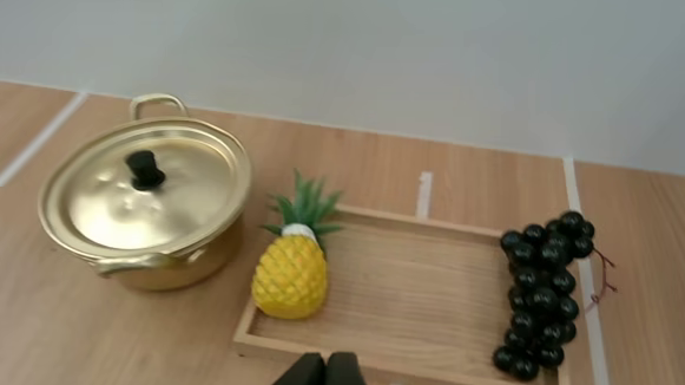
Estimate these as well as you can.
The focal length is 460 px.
**Question:** To push the gold lid toward the pineapple, which side of the gold lid does my hand go on, left or right, from the camera's view?
**Answer:** left

**Question:** Which way should the camera pan to push the gold lid further from the centre of the view, right or left?
**Answer:** right

**Question:** If objects were handed over in order from the top of the image to the bottom, which of the gold lid or the pineapple would be handed over first?
**Answer:** the gold lid

